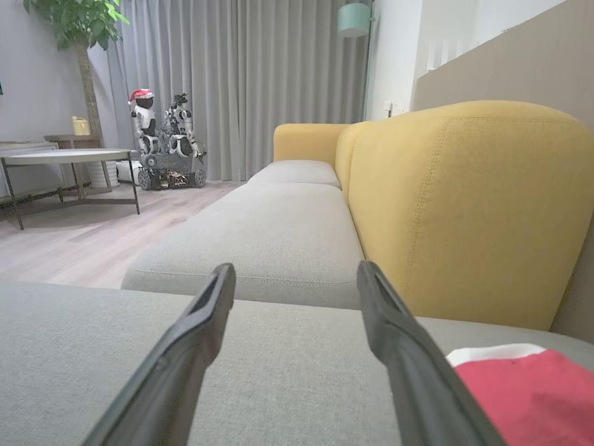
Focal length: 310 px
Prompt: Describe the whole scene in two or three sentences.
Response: A dark two-fingered gripper is held open over the grey seat of a long sofa in a living room, with a red and white fabric item lying at the lower right. Across the wooden floor stand a low round table, a tall plant and black and white robots, one wearing a red and white hat. Grey curtains hang along the back wall beside a pale green lamp.

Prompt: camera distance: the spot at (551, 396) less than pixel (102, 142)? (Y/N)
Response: Y

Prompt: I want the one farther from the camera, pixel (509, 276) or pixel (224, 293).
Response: pixel (509, 276)

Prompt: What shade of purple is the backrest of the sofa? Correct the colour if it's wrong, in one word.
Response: Yellow

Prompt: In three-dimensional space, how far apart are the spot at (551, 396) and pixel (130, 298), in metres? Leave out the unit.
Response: 0.504

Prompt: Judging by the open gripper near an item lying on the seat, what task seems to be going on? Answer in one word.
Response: Grasping

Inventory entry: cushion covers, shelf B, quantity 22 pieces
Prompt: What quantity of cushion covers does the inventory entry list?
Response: 22 pieces

